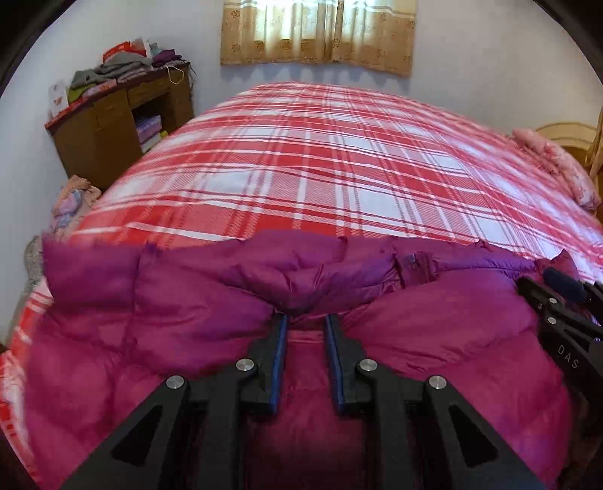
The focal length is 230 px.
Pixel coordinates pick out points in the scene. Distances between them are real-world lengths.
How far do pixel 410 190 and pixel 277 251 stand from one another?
19.7 centimetres

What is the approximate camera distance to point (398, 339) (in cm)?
10.3

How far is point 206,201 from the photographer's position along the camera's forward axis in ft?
0.678

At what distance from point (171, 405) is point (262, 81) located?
199.3 centimetres

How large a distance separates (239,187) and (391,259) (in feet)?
0.548

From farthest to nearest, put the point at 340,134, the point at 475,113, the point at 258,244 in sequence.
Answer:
the point at 475,113 > the point at 340,134 > the point at 258,244

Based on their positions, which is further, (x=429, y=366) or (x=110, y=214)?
(x=110, y=214)

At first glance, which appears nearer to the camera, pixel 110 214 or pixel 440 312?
pixel 440 312

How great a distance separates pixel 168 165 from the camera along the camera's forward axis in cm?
26.8

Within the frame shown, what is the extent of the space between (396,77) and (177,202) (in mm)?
1894

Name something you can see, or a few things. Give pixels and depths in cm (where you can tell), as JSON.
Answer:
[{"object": "wooden desk", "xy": [112, 123]}, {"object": "magenta puffer jacket", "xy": [169, 319], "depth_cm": 10.0}]

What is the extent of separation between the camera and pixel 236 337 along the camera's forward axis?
0.340 feet

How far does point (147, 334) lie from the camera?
0.308 ft

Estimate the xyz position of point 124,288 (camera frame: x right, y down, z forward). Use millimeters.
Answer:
(-104, 17, 104)

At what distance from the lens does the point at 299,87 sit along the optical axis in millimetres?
703

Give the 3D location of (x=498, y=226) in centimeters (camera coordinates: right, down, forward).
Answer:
(24.9, -4.1, 21.7)

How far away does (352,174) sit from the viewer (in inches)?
10.05

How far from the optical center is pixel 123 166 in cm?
97.7
